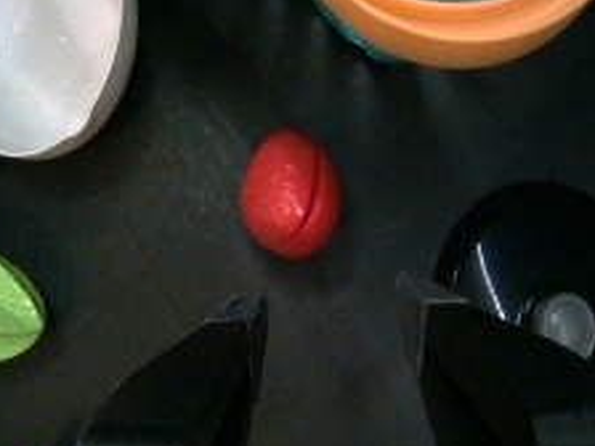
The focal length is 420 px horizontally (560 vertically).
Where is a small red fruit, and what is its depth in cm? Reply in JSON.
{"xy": [290, 195], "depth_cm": 20.0}
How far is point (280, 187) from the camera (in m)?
0.201
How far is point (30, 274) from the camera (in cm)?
24.5
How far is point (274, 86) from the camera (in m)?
0.246
